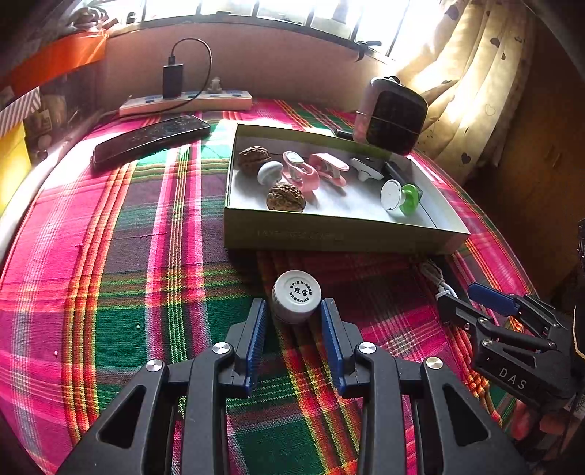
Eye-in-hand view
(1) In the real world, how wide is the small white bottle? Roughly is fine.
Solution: 3 cm
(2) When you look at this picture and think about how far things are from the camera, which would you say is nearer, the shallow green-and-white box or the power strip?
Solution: The shallow green-and-white box
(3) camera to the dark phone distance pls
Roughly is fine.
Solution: 21 cm
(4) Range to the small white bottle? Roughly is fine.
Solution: 12 cm
